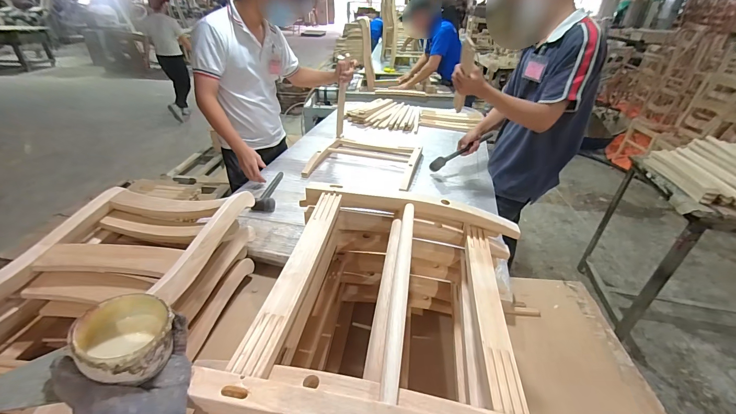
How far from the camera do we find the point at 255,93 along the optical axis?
144.6 centimetres

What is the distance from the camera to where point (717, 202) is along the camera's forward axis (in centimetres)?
128.6

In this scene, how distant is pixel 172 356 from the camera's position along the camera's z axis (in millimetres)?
363

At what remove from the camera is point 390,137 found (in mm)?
1909

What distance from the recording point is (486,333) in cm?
46.8

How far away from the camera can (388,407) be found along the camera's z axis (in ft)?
1.091

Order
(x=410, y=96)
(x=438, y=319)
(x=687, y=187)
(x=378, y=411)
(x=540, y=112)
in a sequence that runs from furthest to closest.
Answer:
(x=410, y=96)
(x=687, y=187)
(x=540, y=112)
(x=438, y=319)
(x=378, y=411)

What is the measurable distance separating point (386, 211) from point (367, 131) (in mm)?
1345

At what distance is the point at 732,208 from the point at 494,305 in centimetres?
144.8

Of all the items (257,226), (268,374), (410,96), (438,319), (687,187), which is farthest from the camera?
(410,96)

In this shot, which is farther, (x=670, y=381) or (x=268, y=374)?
(x=670, y=381)

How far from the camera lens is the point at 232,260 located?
0.892 metres

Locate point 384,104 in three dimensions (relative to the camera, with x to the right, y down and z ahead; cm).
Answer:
(12.3, -76.4, 240.0)

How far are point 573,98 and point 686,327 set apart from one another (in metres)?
1.688

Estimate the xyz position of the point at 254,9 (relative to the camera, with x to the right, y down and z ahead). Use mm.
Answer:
(-484, -846, 1373)

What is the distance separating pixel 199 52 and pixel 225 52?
95mm

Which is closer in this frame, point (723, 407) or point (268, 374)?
point (268, 374)

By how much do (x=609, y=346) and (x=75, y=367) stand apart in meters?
1.062

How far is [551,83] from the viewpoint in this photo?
117.2 centimetres

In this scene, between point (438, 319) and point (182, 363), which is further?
point (438, 319)

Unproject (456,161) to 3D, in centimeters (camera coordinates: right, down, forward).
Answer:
(44.6, -23.0, 161.8)

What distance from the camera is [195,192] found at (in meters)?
2.352

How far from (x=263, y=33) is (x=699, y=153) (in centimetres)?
212.9
